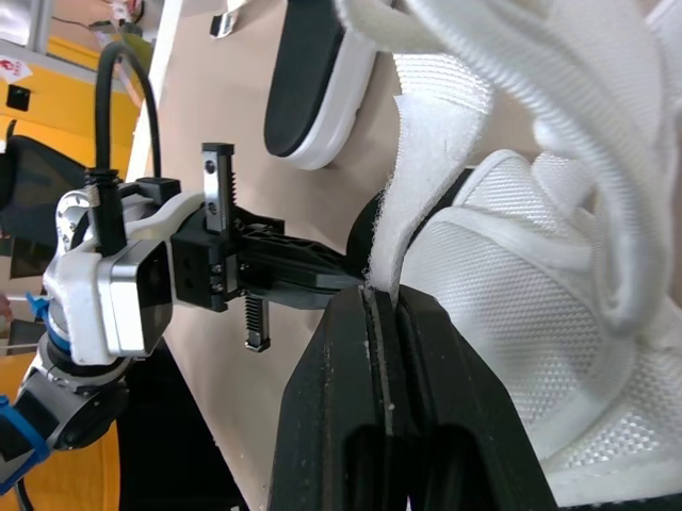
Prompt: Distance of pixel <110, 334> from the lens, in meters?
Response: Approx. 0.161 meters

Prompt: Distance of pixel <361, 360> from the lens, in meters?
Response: Approx. 0.064 meters

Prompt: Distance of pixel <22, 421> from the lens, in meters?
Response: Approx. 0.281 meters

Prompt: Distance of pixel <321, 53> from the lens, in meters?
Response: Approx. 0.226 meters

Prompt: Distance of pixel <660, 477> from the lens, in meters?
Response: Approx. 0.086 meters

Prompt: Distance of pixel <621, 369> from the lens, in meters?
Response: Approx. 0.087 meters

